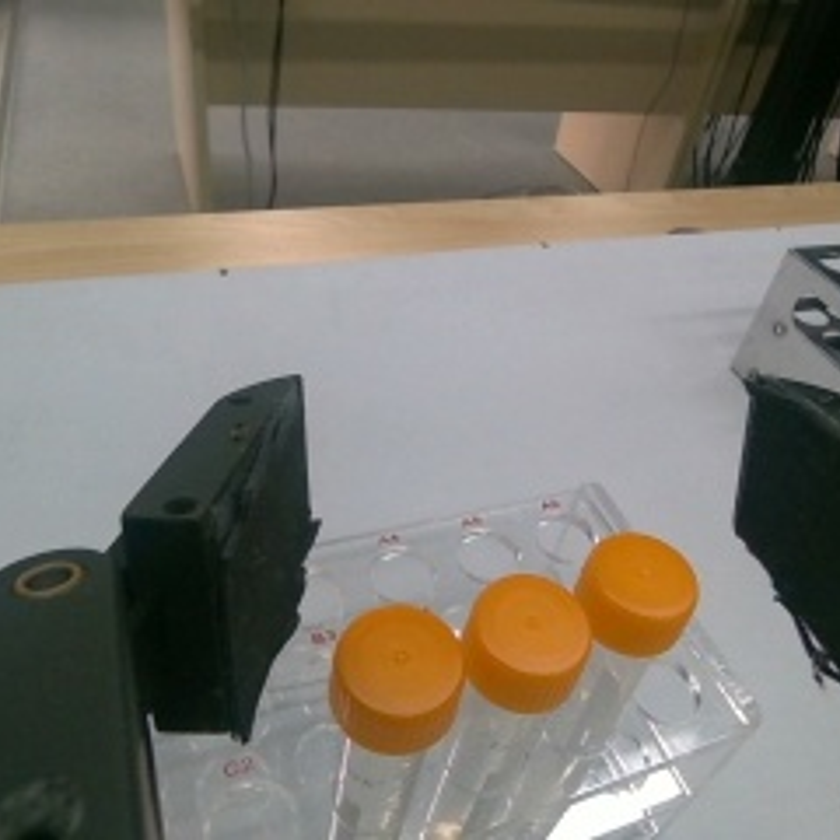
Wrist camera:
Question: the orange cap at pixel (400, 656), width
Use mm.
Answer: roughly 20 mm

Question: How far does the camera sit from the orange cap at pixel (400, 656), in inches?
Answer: roughly 5 in

